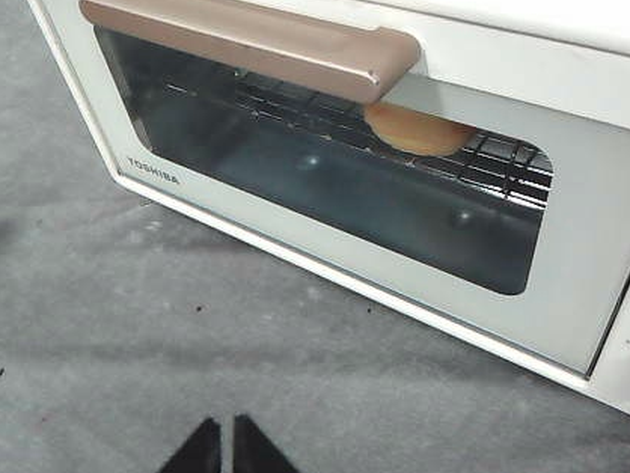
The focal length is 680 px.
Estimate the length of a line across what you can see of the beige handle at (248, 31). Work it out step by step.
Actual size: about 2.4 cm
Endpoints: (241, 66), (255, 5)
Size in pixels = sqrt((255 - 241)^2 + (66 - 5)^2) = 63 px
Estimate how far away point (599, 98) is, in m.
0.194
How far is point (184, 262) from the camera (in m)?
0.425
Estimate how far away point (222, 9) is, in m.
0.249
